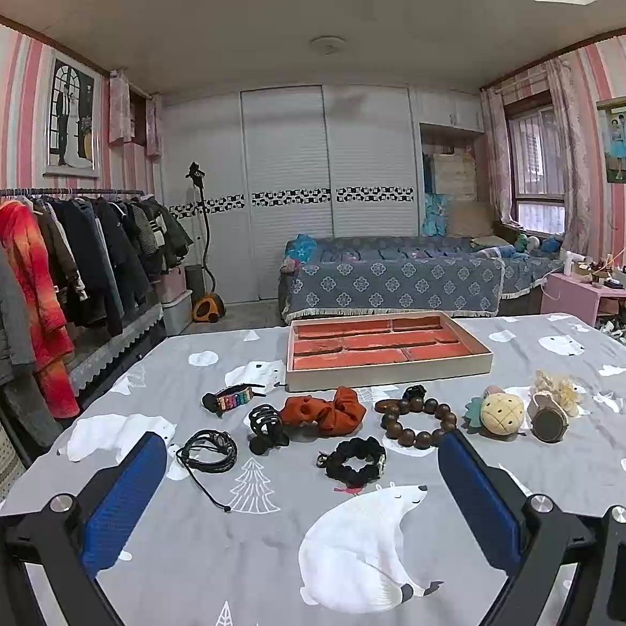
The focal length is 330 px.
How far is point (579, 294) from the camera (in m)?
1.43
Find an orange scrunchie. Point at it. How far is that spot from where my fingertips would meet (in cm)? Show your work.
Where the fingertips would meet: pixel (299, 428), depth: about 13.1 cm
Orange scrunchie: pixel (337, 417), depth: about 38.4 cm
Ahead = object depth - fingertip depth = 38.4 - 13.1 = 25.3 cm
Right of the fingertips: about 4.5 cm
Down from the fingertips: about 5.5 cm
Straight-line distance = sqrt(ahead^2 + right^2 + down^2) = sqrt(25.3^2 + 4.5^2 + 5.5^2) = 26.3 cm
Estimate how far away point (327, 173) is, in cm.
337.0
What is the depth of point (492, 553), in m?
0.06
